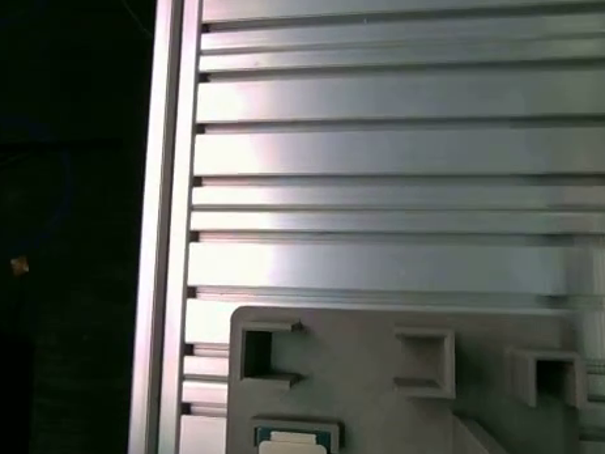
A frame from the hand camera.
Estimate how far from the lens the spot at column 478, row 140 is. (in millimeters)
353 mm
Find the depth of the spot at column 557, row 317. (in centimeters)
34.4 cm
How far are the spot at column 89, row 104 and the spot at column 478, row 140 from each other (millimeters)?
1228 mm
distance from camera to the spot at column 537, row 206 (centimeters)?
35.3 cm
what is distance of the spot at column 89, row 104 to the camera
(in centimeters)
134.1 cm
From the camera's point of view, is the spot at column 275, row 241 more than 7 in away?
yes
